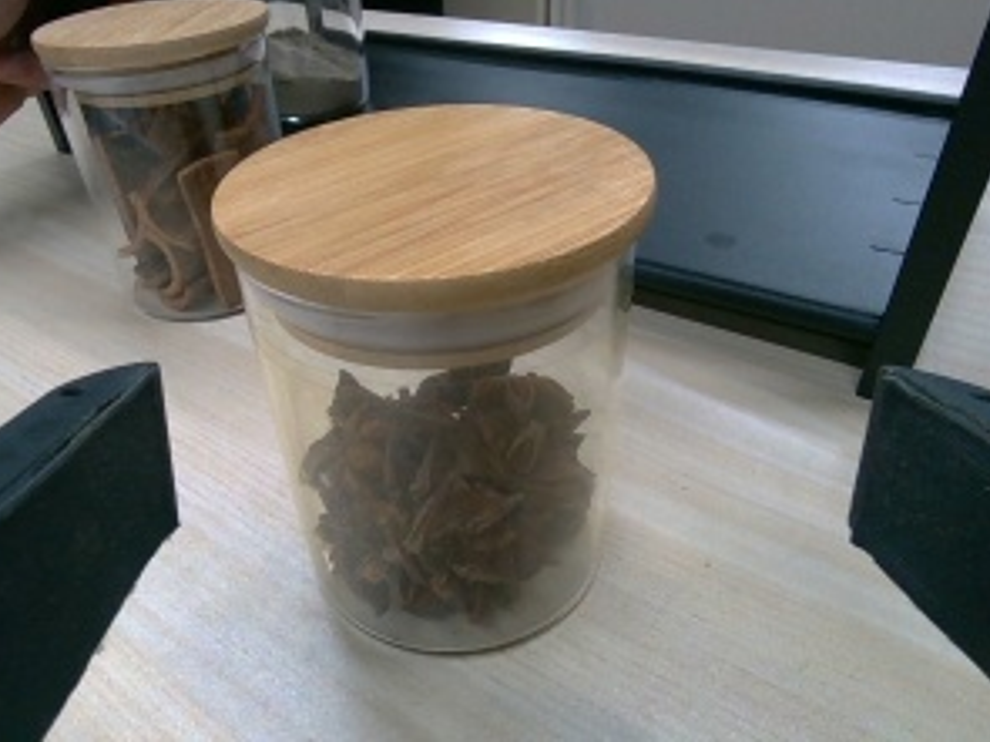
**Give your best guess for how wide the star-anise jar located at [431, 226] is.**
0.055 m.

**How long does the star-anise jar located at [431, 226] measure from end to end?**
0.101 m.

**I'm trying to tell which is farther from the camera, the star-anise jar located at [431, 226] or the wooden lid located at [139, 35].**
The wooden lid.

